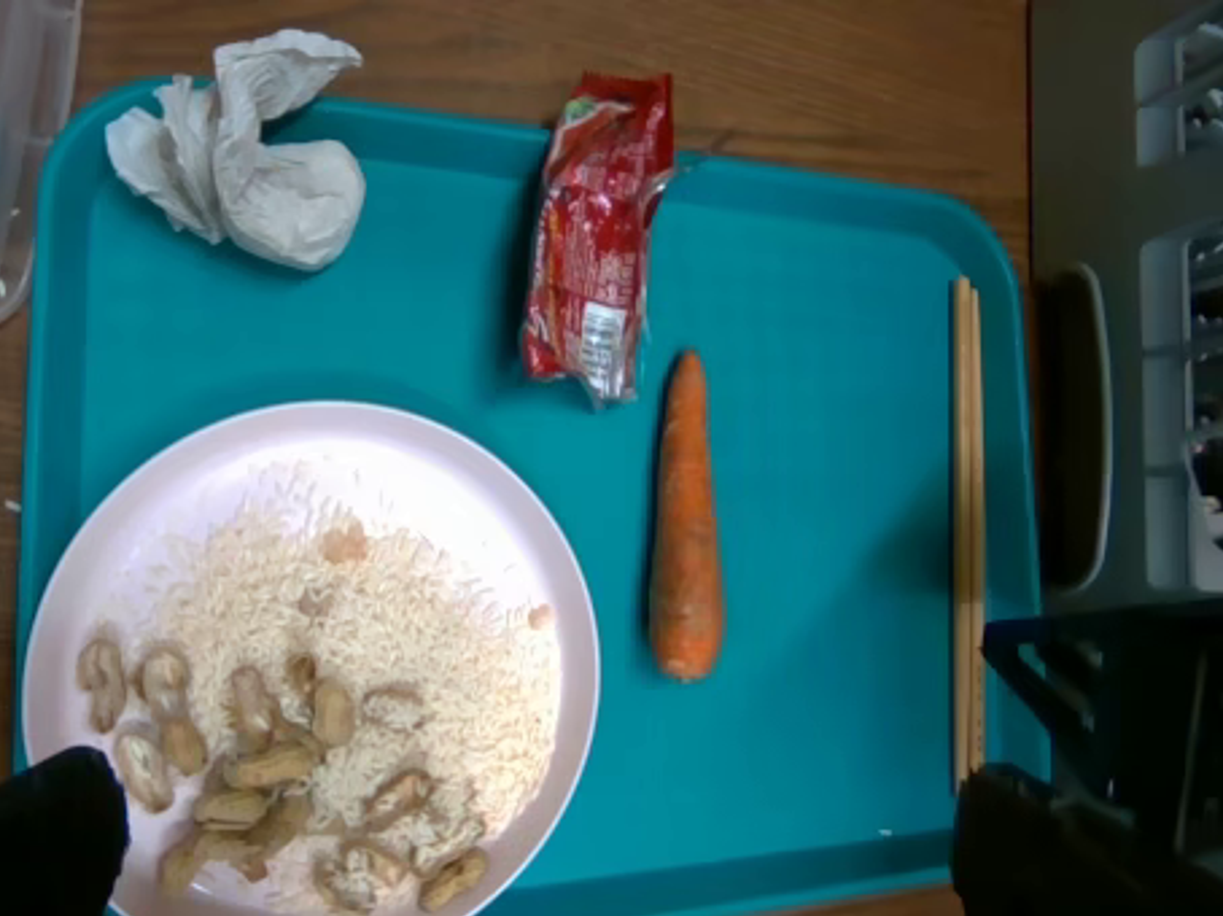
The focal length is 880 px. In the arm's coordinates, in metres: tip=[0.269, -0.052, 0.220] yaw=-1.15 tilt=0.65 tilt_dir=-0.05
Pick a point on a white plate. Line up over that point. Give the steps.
White plate: pixel (386, 462)
Where the gripper would land: (326, 654)
Error right in the image ≈ 0.018 m
Error up in the image ≈ 0.067 m
Image right, in the arm's axes = (cos(yaw), sin(yaw)) = (cos(-1.15), sin(-1.15)) = (0.408, -0.913)
Image up, in the arm's axes = (-sin(yaw), cos(yaw)) = (0.913, 0.408)
Move = error right × image right + error up × image up = 0.018 × (0.408, -0.913) + 0.067 × (0.913, 0.408) = (0.069, 0.011) m
Goal = tip + move = (0.269, -0.052) + (0.069, 0.011) = (0.338, -0.041) m
Length of the move = √(0.069² + 0.011²) = 0.070 m
Already lined up (within 0.02 m)? 0.070 ≥ 0.02, so no
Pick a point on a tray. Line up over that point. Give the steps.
Tray: pixel (763, 798)
Where the gripper would land: (326, 654)
Error right in the image ≈ 0.180 m
Error up in the image ≈ -0.062 m
Image right, in the arm's axes = (cos(yaw), sin(yaw)) = (cos(-1.15), sin(-1.15)) = (0.408, -0.913)
Image up, in the arm's axes = (-sin(yaw), cos(yaw)) = (0.913, 0.408)
Move = error right × image right + error up × image up = 0.180 × (0.408, -0.913) + (-0.062) × (0.913, 0.408) = (0.017, -0.190) m
Goal = tip + move = (0.269, -0.052) + (0.017, -0.190) = (0.286, -0.242) m
Length of the move = √(0.017² + (-0.190)²) = 0.191 m
Already lined up (within 0.02 m)? 0.191 ≥ 0.02, so no
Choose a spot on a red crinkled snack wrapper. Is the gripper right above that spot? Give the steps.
Red crinkled snack wrapper: pixel (612, 146)
Where the gripper would land: (326, 654)
Error right in the image ≈ 0.098 m
Error up in the image ≈ 0.192 m
Image right, in the arm's axes = (cos(yaw), sin(yaw)) = (cos(-1.15), sin(-1.15)) = (0.408, -0.913)
Image up, in the arm's axes = (-sin(yaw), cos(yaw)) = (0.913, 0.408)
Move = error right × image right + error up × image up = 0.098 × (0.408, -0.913) + 0.192 × (0.913, 0.408) = (0.215, -0.011) m
Goal = tip + move = (0.269, -0.052) + (0.215, -0.011) = (0.484, -0.063) m
Length of the move = √(0.215² + (-0.011)²) = 0.215 m
Lined up (within 0.02 m)? 0.215 ≥ 0.02, so no
